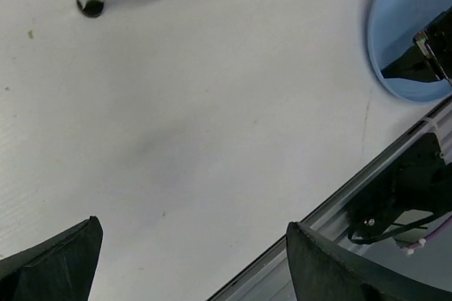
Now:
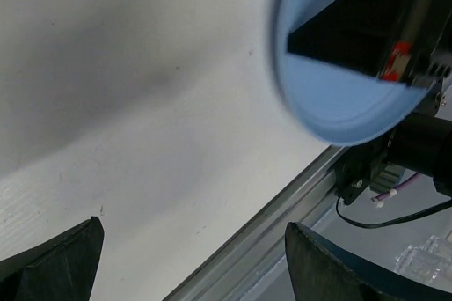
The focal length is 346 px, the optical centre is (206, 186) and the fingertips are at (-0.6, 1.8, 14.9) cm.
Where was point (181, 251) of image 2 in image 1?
[218, 260]
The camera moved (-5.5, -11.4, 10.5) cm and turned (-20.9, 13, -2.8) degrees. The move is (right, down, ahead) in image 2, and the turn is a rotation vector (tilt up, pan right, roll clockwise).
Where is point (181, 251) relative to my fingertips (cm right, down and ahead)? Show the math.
Match in image 1: (218, 260)
Lens distortion: small
Without the rotation = (218, 260) rotated by (20.9, -13, 2.8) degrees = (138, 130)
Shift in y = 130 - 251 = -121 px
Pixels from centre = 130 - 186 = -56 px
Depth = (focal length · move down - pixels from centre · move ahead) / shift = (346 · (-11.4) - (-56) · 10.5) / (-121) = (-3944.4 - (-588)) / (-121) = -3356.4 / (-121) = 27.7 cm
Right of the camera = (x - centre x) · depth / focal length = (181 - 206) · 27.7 / 346 = -2.0 cm
Down from the camera = (y - centre y) · depth / focal length = (251 - 186) · 27.7 / 346 = 5.2 cm
Offset = (right, down, depth) - fingertips = (-2.0, 5.2, 27.7) - (-0.6, 1.8, 14.9) = (-1.4, 3.4, 12.8) cm
Between the fingers? no
